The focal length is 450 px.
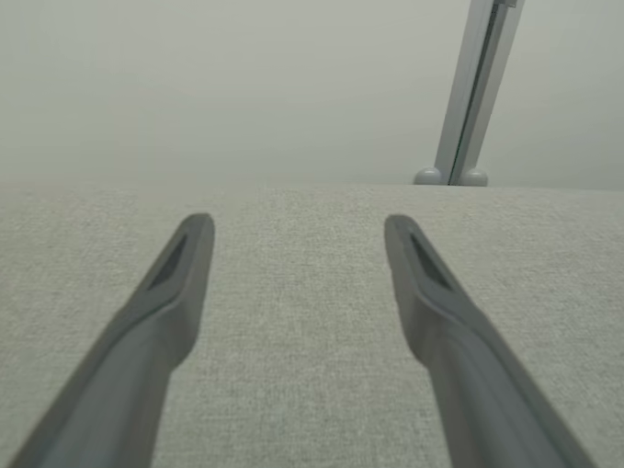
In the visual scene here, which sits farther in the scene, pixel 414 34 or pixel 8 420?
pixel 414 34

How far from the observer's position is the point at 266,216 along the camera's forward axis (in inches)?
12.24

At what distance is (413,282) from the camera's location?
8.5 cm

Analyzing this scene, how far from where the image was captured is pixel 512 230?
30.7 cm

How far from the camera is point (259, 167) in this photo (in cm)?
66.5

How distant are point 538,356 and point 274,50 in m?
0.487

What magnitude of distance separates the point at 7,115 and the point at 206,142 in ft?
0.900

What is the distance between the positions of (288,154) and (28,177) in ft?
1.278

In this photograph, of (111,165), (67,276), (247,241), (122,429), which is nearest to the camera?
(122,429)

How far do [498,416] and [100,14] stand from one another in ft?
2.056

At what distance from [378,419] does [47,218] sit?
25.0 cm

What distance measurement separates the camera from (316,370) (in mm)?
198

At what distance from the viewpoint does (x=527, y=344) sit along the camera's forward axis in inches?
8.44

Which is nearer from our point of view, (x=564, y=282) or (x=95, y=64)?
(x=564, y=282)

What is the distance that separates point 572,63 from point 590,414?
0.563 metres

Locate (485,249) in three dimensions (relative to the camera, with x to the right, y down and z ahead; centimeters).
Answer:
(10.9, 1.0, 28.3)

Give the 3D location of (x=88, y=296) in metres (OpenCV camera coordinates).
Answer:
(-0.114, 0.032, 0.232)

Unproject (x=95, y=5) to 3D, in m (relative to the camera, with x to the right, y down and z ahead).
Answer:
(-0.267, -0.280, 0.526)

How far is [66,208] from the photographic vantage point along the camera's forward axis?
314 mm

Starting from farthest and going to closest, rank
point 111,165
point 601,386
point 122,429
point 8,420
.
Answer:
point 111,165, point 601,386, point 8,420, point 122,429

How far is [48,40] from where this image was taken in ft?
1.797

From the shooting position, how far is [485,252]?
28.1 centimetres
